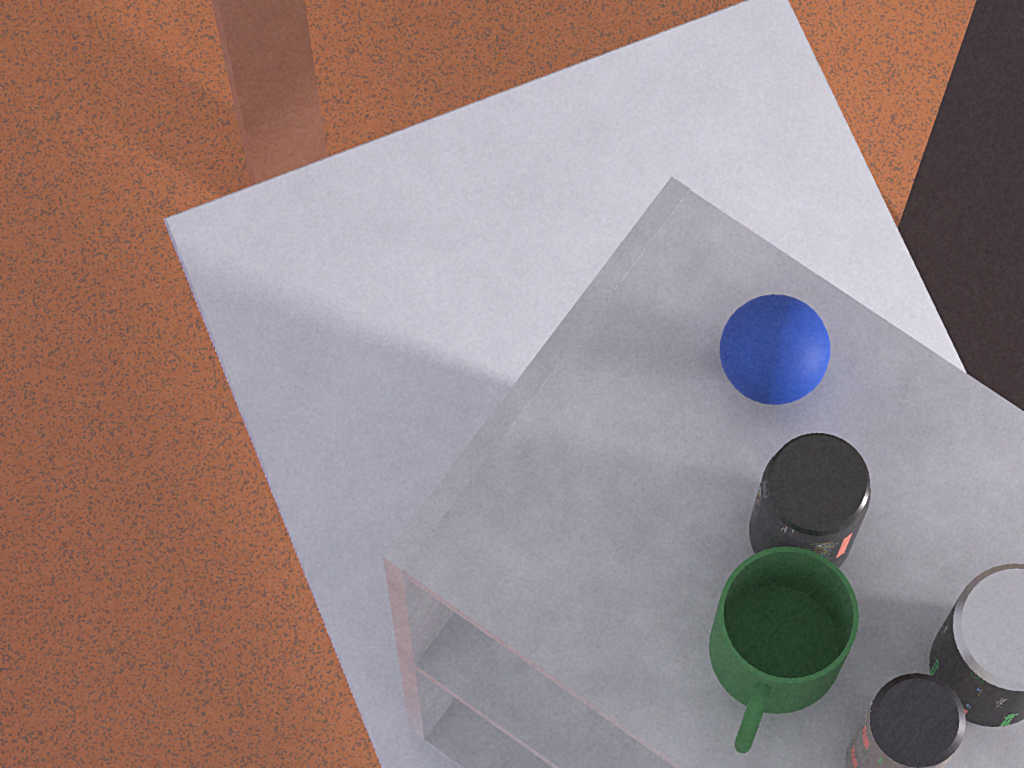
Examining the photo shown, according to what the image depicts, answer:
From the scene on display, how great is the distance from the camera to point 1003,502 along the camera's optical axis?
184.3cm

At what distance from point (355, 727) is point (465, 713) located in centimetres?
88.6

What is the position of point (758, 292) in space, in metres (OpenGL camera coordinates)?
(0.154, 0.057, -1.885)

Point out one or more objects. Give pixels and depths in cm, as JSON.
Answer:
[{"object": "can", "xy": [909, 725], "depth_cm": 166.4}, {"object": "ball", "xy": [775, 349], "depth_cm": 180.4}]

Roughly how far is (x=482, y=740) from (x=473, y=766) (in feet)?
0.070

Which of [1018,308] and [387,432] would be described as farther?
[1018,308]

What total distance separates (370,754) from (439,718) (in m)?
0.881

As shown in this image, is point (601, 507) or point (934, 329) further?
point (934, 329)

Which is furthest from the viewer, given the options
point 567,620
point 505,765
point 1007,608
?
point 505,765

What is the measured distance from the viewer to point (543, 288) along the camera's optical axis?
246.0 centimetres

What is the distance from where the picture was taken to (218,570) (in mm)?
3256

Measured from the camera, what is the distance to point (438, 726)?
2331 millimetres

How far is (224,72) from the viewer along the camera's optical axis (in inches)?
135.29

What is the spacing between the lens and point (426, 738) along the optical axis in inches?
91.67

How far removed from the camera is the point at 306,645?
3.231m

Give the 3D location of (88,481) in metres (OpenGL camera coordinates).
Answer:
(-0.461, -0.106, -3.287)

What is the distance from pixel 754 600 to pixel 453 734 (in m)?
0.562

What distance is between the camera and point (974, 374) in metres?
3.270
